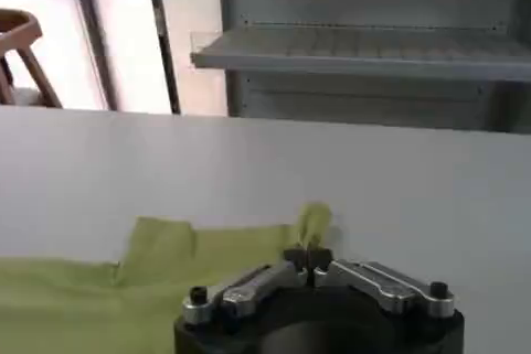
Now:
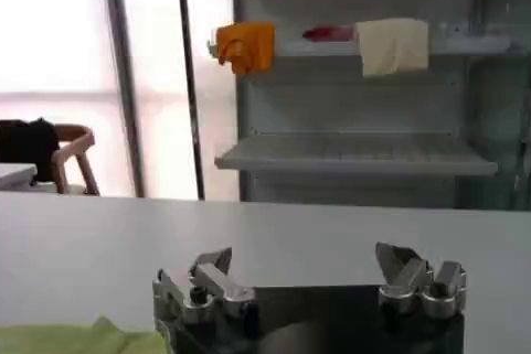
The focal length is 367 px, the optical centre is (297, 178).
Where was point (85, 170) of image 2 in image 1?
[33, 69]
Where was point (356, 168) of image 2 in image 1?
[378, 69]
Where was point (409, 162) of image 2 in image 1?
[450, 63]
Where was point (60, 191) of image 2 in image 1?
[0, 96]
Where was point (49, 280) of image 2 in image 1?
out of view
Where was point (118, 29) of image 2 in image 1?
out of view
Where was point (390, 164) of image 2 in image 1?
[425, 66]
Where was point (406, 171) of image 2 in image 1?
[445, 75]
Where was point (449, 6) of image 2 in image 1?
out of view
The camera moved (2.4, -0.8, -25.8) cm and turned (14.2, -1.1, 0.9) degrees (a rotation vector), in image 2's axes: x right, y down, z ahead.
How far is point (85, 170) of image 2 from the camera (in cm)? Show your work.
In image 1: (33, 69)
Lens distortion: small
Corrected for the turn = (33, 69) rotated by (-14.2, 1.1, -0.9) degrees = (53, 168)
Disparity in x = 53 - 85 = -32 px
Pixels from centre = 53 - 297 = -244 px
Depth = (focal length * move right - pixels from centre * move ahead) / disparity = (367 * 2.4 - (-244) * (-25.8)) / (-32) = (880.8 - 6295.2) / (-32) = -5414.4 / (-32) = 169.2 cm
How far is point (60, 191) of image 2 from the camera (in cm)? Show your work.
In image 1: (0, 96)
Lens distortion: small
Corrected for the turn = (0, 96) rotated by (-14.2, 1.1, -0.9) degrees = (17, 193)
Disparity in x = 17 - 60 = -43 px
Pixels from centre = 17 - 297 = -280 px
Depth = (focal length * move right - pixels from centre * move ahead) / disparity = (367 * 2.4 - (-280) * (-25.8)) / (-43) = (880.8 - 7224) / (-43) = -6343.2 / (-43) = 147.5 cm
